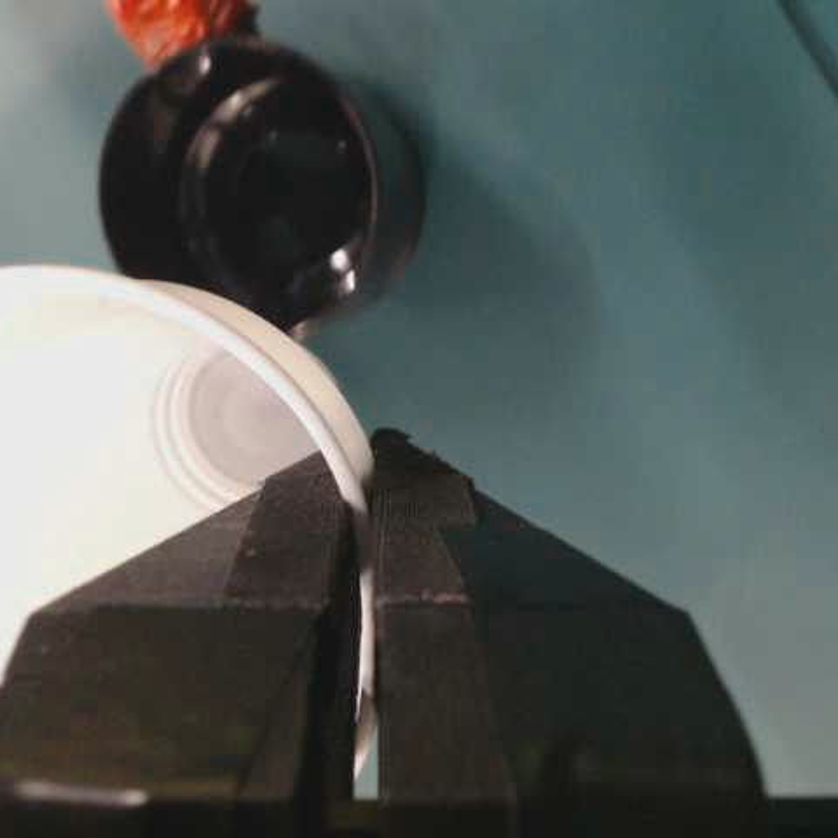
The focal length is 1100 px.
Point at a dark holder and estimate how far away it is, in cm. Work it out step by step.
Location: (259, 187)
Endpoints: (112, 127), (416, 235)
Apparent size = sqrt((416 - 112)^2 + (235 - 127)^2) = 323 px
Physical size: about 8.6 cm
Depth = focal length * physical size / apparent size = 1100 * 8.6 / 323 = 29.3 cm
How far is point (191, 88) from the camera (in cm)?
28.2
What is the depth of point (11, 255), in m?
0.349
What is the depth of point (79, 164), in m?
0.338
